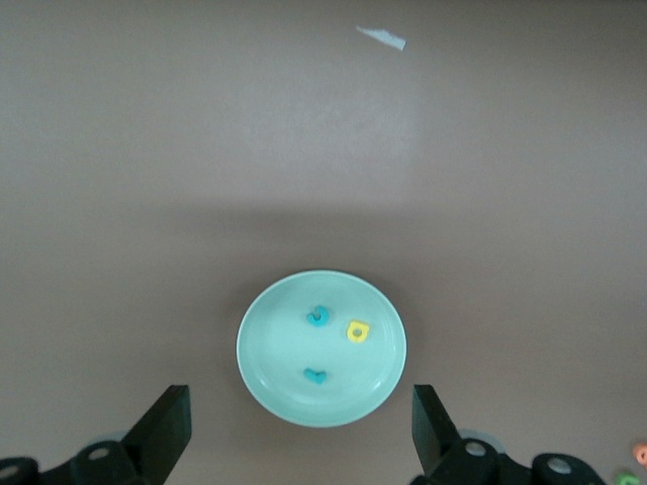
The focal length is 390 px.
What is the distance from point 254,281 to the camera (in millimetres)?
462

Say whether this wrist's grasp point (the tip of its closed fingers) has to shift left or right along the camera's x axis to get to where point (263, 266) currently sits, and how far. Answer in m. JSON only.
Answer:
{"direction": "left", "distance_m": 0.064}

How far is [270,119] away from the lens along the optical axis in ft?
1.40

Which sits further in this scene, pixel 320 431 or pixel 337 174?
pixel 320 431

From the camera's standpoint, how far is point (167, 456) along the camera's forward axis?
0.426 ft

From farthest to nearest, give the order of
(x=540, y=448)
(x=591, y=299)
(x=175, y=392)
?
(x=540, y=448), (x=591, y=299), (x=175, y=392)

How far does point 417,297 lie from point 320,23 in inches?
12.70

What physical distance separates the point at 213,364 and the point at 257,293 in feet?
0.35

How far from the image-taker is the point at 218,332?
18.66 inches

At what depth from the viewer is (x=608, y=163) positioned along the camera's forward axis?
0.44 metres

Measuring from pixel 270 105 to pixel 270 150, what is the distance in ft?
0.15

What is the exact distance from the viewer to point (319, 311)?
46.0 centimetres

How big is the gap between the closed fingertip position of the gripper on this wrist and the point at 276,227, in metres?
0.30

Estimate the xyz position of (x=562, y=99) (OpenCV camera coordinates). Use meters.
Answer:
(0.261, -0.163, 0.429)

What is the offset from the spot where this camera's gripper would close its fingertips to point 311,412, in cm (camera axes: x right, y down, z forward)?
(-0.8, 14.2, 31.6)

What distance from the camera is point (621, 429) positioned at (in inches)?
20.33

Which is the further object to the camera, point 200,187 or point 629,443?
point 629,443

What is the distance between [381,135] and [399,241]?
0.12 meters

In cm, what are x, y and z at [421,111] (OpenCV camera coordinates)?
(10.3, -14.8, 42.8)

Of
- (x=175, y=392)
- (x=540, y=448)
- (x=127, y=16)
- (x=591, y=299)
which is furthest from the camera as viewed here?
(x=540, y=448)

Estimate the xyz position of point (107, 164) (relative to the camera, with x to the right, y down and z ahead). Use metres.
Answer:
(-0.243, -0.092, 0.431)

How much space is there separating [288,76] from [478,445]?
0.40 meters

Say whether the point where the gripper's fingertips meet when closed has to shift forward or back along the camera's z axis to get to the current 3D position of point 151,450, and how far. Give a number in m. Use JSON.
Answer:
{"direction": "back", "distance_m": 0.046}

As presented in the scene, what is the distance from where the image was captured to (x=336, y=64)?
0.42 m

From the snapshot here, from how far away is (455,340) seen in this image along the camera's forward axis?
0.48m

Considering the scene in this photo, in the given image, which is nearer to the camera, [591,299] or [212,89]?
[212,89]

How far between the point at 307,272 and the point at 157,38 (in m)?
0.29
